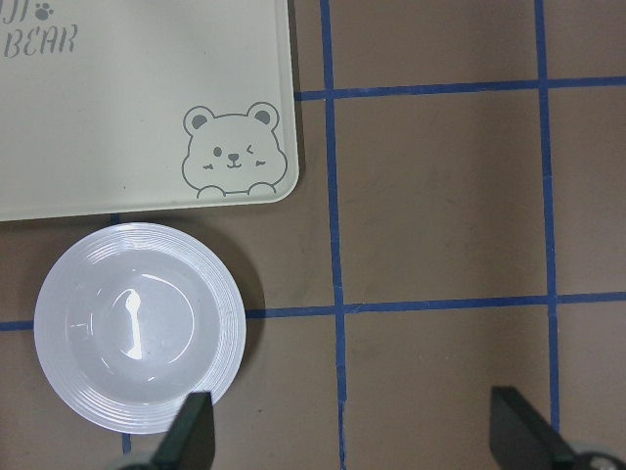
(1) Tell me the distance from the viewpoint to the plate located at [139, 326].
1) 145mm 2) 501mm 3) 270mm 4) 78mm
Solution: 2)
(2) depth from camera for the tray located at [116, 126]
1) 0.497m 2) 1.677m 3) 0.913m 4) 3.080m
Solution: 1)
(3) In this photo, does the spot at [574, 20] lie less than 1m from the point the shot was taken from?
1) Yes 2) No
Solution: 1)
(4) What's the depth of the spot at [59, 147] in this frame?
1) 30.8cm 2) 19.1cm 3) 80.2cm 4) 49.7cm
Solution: 4)
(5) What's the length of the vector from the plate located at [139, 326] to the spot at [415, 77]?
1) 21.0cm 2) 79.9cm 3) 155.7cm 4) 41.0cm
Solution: 4)
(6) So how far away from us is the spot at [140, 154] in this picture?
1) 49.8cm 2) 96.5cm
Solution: 1)
